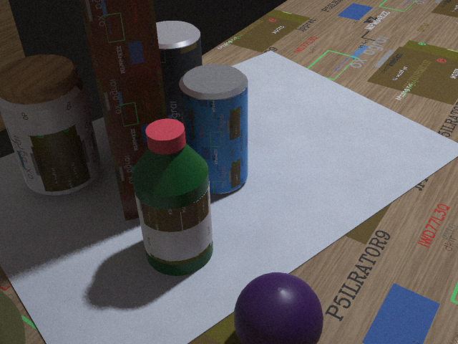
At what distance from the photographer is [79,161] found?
1.720ft

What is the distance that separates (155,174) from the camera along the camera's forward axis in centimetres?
39.6

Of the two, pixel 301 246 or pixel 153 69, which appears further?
pixel 301 246

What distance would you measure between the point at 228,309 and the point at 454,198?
0.271 m

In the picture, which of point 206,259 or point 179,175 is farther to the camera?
point 206,259

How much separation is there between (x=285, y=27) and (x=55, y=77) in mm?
495

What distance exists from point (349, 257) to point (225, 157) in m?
0.152

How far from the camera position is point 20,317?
407 mm

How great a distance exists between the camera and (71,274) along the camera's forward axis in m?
0.459

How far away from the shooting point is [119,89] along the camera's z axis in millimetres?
422

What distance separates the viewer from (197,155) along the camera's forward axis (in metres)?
0.417

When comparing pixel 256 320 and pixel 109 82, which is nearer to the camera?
pixel 256 320

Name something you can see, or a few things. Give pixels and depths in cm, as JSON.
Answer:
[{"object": "bottle", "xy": [173, 201], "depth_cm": 39.9}, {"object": "ball", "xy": [278, 311], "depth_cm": 35.1}]

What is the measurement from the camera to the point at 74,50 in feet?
9.623

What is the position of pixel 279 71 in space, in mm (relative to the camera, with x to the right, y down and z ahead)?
(74, -148, 748)

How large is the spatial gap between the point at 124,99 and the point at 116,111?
0.013 metres

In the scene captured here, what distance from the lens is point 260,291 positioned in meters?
0.364

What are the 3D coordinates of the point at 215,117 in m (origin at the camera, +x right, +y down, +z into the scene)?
(-0.012, -0.051, 0.474)
